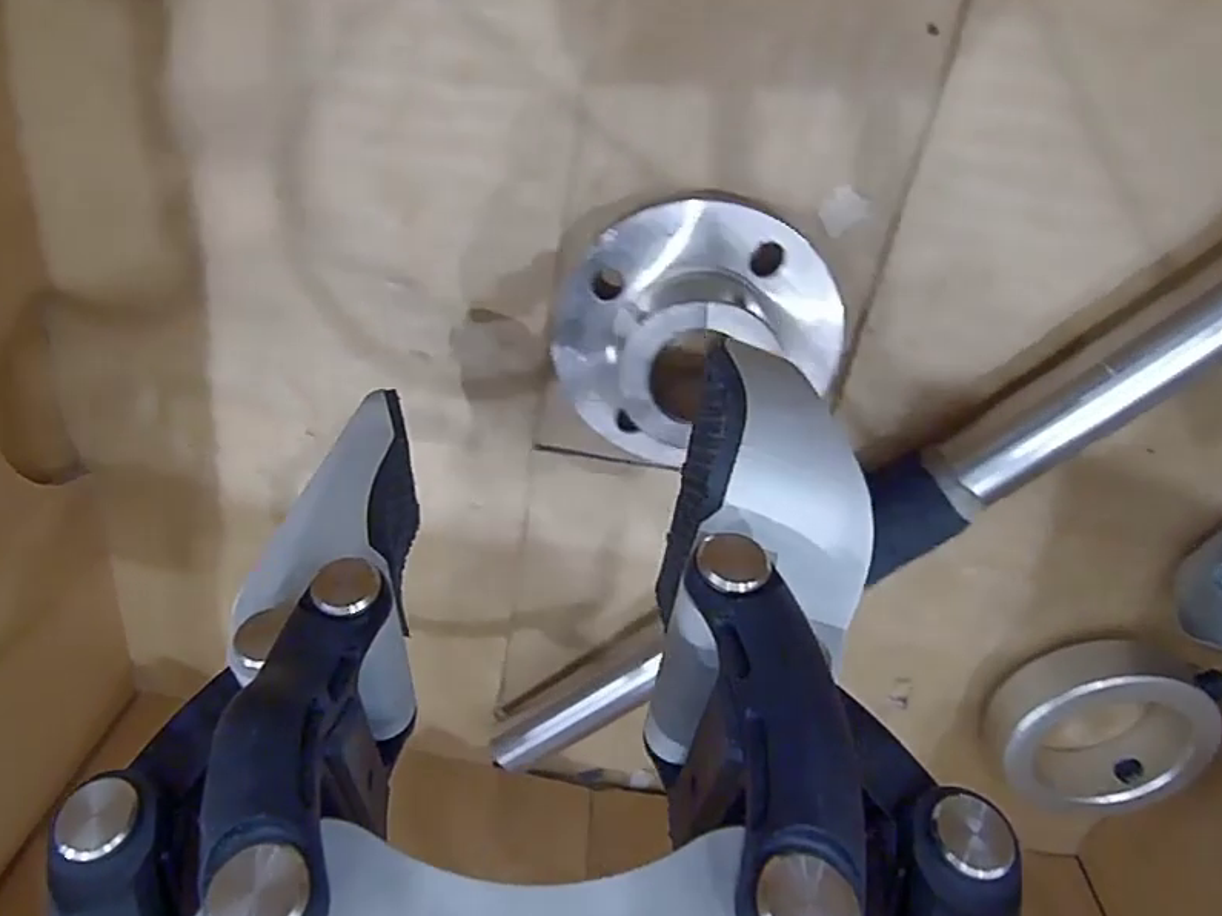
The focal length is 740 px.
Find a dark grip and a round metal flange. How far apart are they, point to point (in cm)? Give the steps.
Dark grip: at (919, 517), depth ~ 15.2 cm
Round metal flange: at (683, 234), depth ~ 14.2 cm
Offset in the image plane ~ 7.7 cm
Depth offset = 15.2 - 14.2 = 1.0 cm
Distance = sqrt(offset in the image plane**2 + depth offset**2) = sqrt(7.7**2 + 1.0**2) = 7.8 cm
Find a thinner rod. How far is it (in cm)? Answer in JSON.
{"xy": [567, 720], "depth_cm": 19.8}
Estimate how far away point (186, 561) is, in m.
0.199
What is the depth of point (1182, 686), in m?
0.164
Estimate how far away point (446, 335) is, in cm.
15.9
